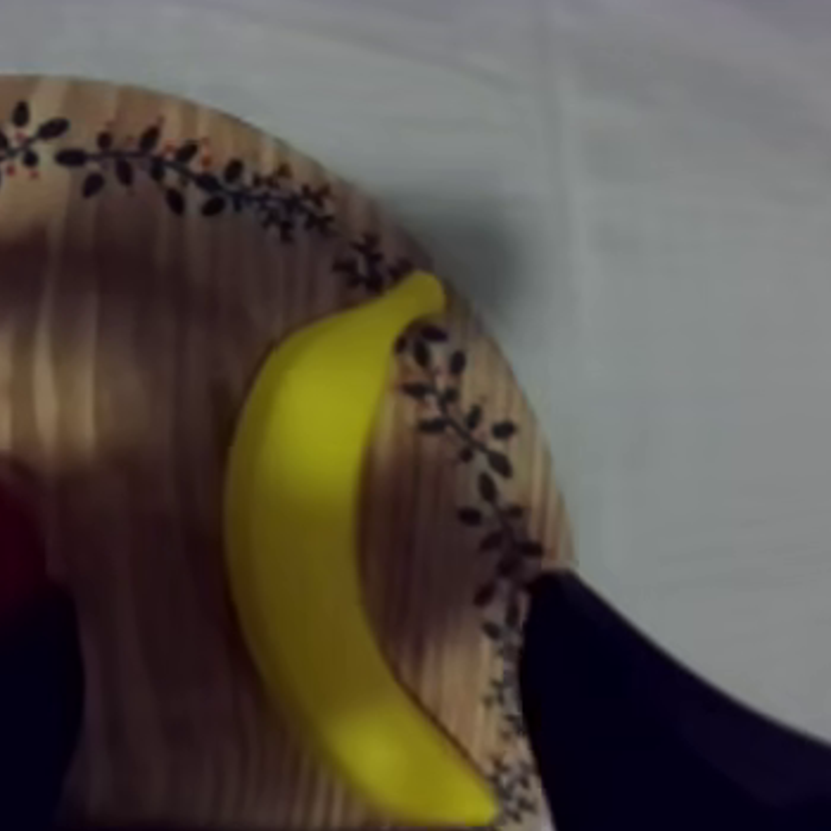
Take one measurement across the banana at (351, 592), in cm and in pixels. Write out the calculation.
True size ≈ 12.2 cm
Opposite edges: (323, 319), (373, 806)
Size in pixels = √((373 - 323)² + (806 - 319)²) = 490 px
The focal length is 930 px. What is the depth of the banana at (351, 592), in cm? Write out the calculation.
Depth = focal length · true size / size in pixels = 930 · 12.2 / 490 = 23.2 cm
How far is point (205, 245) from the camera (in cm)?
24.1
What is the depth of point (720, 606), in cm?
28.2
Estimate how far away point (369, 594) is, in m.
0.247
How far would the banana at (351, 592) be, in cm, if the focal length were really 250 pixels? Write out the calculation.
Depth = focal length · true size / size in pixels = 250 · 12.2 / 490 = 6.2 cm
